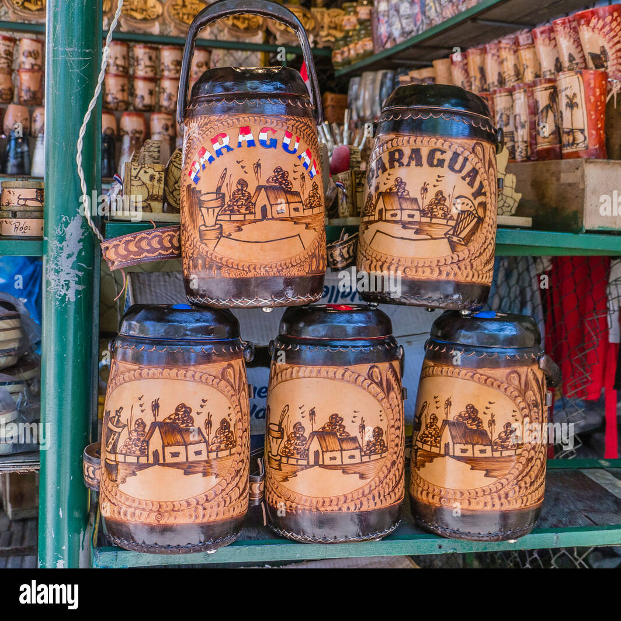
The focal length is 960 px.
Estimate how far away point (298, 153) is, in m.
1.12
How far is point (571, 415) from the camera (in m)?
1.85
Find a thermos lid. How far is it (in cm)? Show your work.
Position in the image: (179, 322)
Edges: (122, 321), (238, 325)
Span in pixels = sqrt((238 - 122)**2 + (325 - 321)**2) = 116 px
Actual span ~ 13.5 cm
Depth = focal length * actual span / span in pixels = 960 * 13.5 / 116 = 111.7 cm
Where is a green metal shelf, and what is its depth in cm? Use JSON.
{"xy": [542, 243], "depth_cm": 131.2}
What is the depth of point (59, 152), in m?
1.17
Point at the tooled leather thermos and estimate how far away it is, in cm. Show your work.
Position in the image: (174, 430)
Edges: (169, 553), (180, 305)
Span in pixels = sqrt((180 - 169)**2 + (553 - 305)**2) = 248 px
Actual span ~ 28.7 cm
Depth = focal length * actual span / span in pixels = 960 * 28.7 / 248 = 111.1 cm
